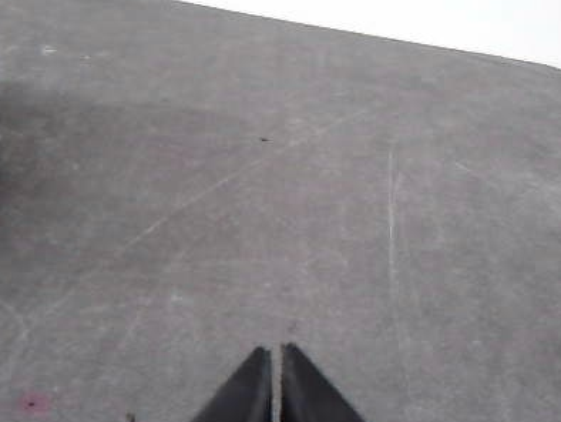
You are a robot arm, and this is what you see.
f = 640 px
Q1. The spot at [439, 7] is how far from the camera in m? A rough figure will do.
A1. 0.70 m

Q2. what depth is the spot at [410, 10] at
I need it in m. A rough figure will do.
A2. 0.70 m

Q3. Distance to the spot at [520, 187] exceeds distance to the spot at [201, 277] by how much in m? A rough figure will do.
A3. 0.15 m

